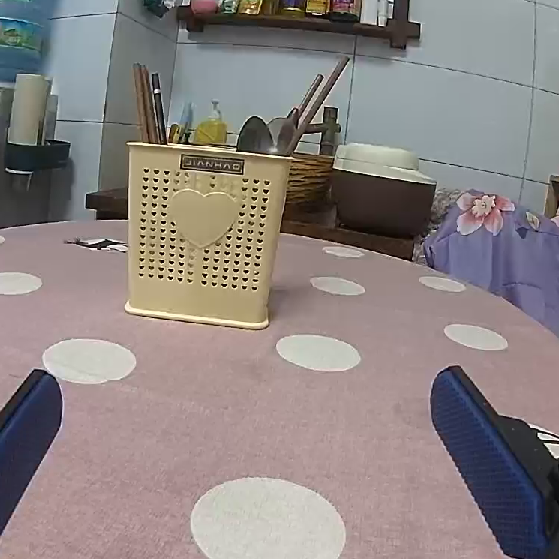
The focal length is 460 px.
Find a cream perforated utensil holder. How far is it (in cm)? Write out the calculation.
Position in the image: (207, 234)
Edges: (128, 225), (277, 243)
Apparent span = √((277 - 128)² + (243 - 225)²) = 150 px
Real span ≈ 13.0 cm
Depth = focal length · real span / apparent span = 460 · 13.0 / 150 = 39.9 cm
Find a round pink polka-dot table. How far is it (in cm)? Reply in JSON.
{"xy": [170, 417], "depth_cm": 26.3}
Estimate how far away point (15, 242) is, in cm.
59.1
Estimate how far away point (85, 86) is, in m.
1.131
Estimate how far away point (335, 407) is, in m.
0.294
